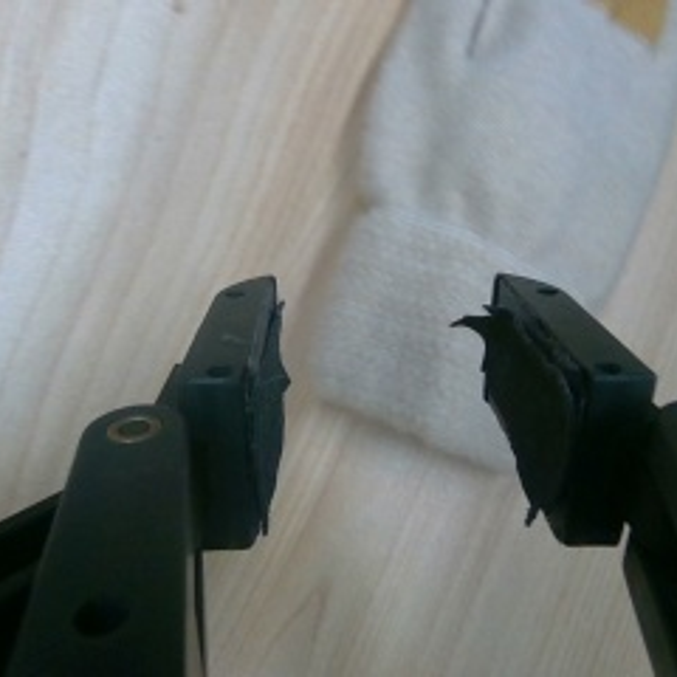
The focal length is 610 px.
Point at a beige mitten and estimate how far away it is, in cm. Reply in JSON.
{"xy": [520, 119], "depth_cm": 16.1}
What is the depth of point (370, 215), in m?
0.163
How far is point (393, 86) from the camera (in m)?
0.173
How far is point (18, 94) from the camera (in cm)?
17.0
